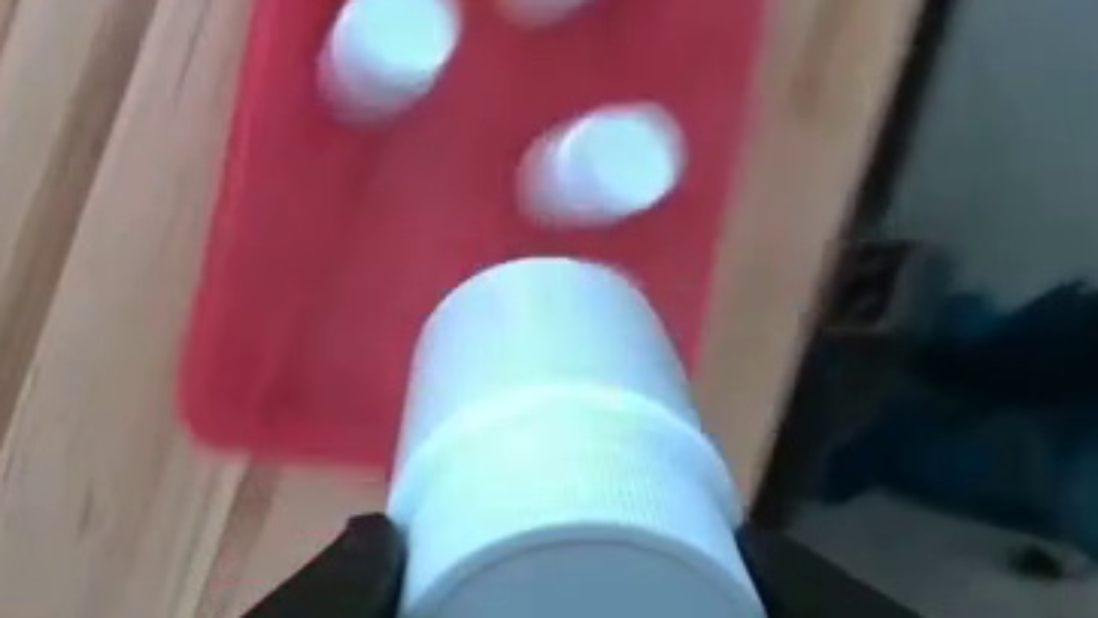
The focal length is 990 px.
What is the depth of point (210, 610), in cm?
40.0
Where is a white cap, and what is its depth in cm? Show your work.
Pixel: (398, 28)
Edges: (341, 9), (437, 73)
Size in pixels = sqrt((437 - 341)^2 + (73 - 9)^2) = 115 px
Physical size: about 3.8 cm
Depth = focal length * physical size / size in pixels = 990 * 3.8 / 115 = 32.7 cm
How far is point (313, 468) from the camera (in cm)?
40.7
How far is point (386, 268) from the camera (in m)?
0.407
